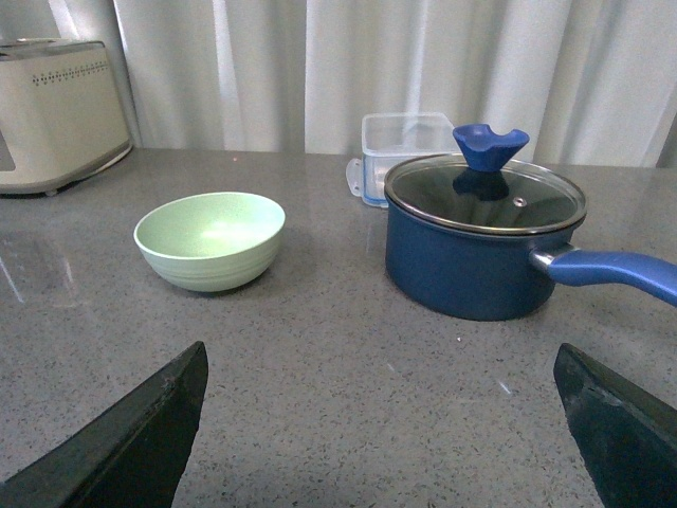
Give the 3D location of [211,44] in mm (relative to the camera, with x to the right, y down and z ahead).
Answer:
(-209, -350, 683)

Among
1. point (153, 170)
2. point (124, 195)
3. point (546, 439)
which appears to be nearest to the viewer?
point (546, 439)

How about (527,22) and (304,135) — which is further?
(304,135)

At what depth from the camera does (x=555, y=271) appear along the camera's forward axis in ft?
0.96

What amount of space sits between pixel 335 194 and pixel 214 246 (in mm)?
211

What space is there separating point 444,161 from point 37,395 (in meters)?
0.39

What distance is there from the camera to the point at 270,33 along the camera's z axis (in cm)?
66.2

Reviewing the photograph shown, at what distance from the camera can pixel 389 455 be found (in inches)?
9.67

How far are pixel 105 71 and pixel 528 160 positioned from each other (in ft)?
2.35

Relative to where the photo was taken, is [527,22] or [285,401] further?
[527,22]

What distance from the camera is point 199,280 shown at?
348mm

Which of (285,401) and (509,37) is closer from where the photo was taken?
(285,401)

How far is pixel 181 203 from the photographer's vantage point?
426 millimetres

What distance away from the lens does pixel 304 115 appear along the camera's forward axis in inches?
28.88

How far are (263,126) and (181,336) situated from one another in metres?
0.50

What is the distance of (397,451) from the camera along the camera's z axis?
24.8cm

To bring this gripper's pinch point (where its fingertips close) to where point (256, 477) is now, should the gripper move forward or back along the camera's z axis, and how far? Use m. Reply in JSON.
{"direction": "forward", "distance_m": 0.134}

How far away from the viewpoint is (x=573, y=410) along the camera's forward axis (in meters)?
0.09

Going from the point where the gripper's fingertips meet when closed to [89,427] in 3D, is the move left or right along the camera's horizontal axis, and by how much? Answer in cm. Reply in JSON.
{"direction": "left", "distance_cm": 5.0}

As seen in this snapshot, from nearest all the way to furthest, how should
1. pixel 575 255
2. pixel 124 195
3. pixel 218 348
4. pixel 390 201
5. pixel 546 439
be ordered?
pixel 546 439 → pixel 575 255 → pixel 218 348 → pixel 390 201 → pixel 124 195

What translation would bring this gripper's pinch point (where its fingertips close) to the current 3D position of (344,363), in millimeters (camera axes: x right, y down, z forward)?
(-4, 54, 209)

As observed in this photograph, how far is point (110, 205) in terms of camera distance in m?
0.56

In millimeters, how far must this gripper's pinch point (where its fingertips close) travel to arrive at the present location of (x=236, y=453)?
186

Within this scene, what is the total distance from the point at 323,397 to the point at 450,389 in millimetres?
87

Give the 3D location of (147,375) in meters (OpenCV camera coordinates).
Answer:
(-0.137, 0.083, 0.301)

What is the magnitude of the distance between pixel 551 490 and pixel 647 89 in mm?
664

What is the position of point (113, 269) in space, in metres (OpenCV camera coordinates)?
(-0.227, 0.010, 0.422)
